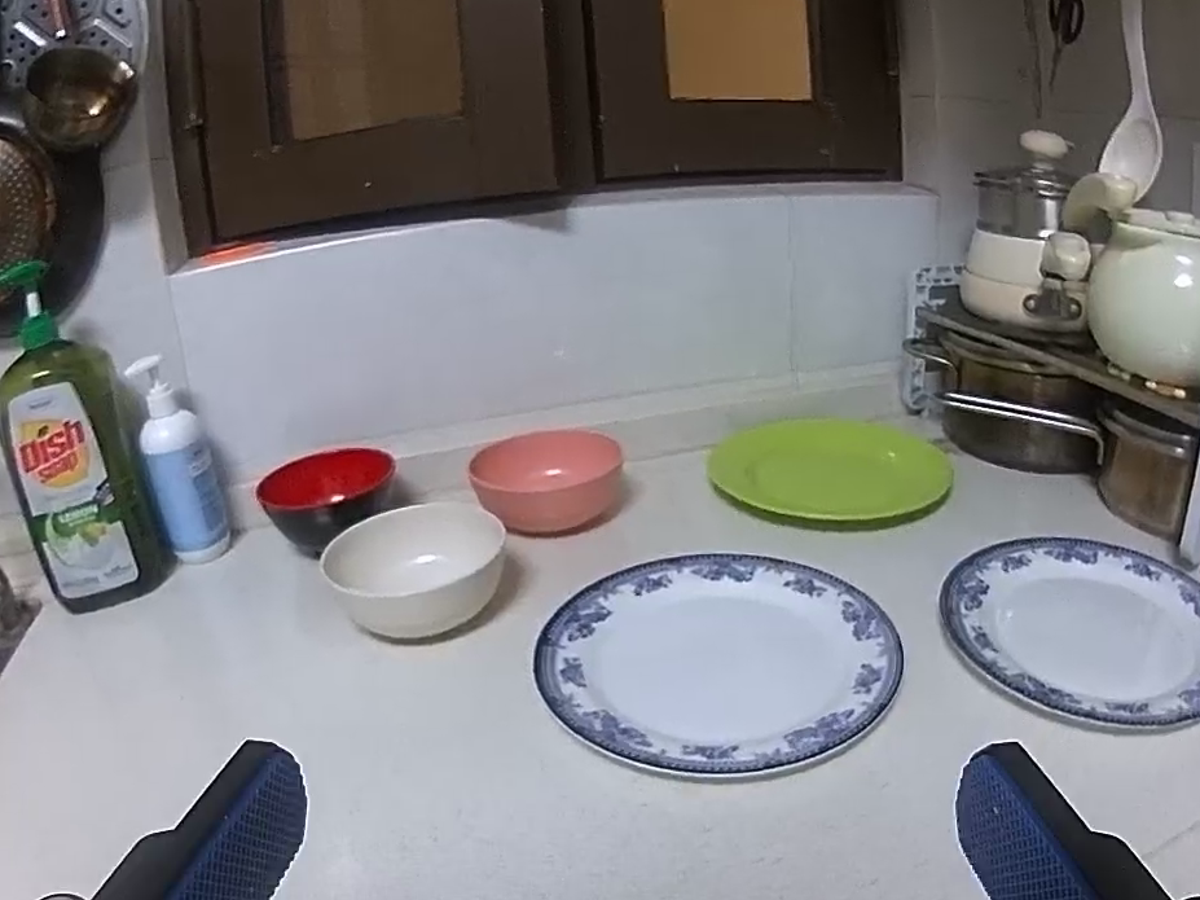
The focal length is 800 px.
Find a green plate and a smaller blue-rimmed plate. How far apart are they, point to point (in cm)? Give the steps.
Green plate: pixel (830, 468), depth ≈ 71.7 cm
Smaller blue-rimmed plate: pixel (1093, 630), depth ≈ 46.3 cm
Offset across the image ≈ 17.1 cm
Depth offset = 71.7 − 46.3 = 25.4 cm
Total distance = √(offset across the image² + depth offset²) = √(17.1² + 25.4²) = 30.6 cm
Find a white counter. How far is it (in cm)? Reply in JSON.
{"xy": [491, 863], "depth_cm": 34.4}
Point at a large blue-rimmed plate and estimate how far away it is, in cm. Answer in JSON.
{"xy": [720, 662], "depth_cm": 47.4}
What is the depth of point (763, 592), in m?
0.535
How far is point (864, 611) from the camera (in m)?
0.493
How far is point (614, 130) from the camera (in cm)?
71.6
